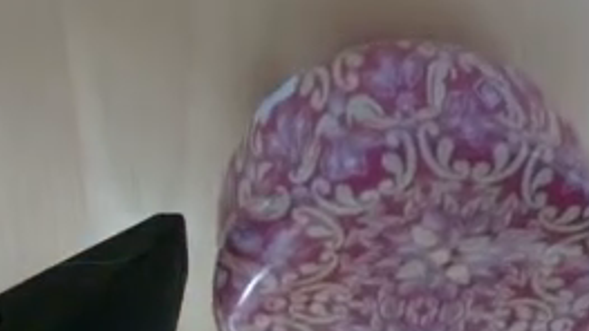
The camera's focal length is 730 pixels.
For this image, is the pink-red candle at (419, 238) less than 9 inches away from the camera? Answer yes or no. yes
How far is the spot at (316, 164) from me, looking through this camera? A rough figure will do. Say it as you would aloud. four inches
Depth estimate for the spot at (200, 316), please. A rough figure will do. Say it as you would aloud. six inches
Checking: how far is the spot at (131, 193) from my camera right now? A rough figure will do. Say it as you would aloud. six inches
